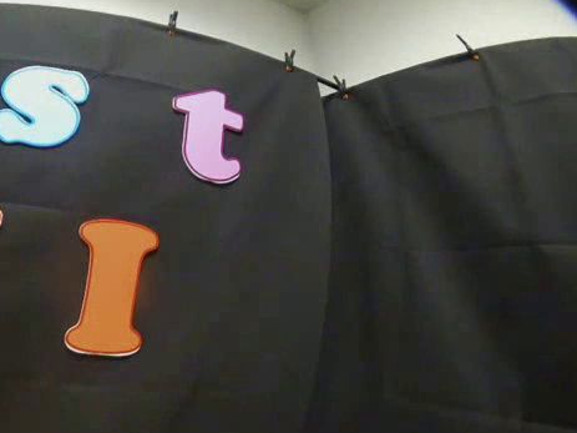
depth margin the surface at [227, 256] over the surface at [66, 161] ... 7 in
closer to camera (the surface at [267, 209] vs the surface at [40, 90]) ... the surface at [40, 90]
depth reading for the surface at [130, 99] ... 33 in
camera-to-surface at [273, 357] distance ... 37 in
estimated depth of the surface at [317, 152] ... 46 in
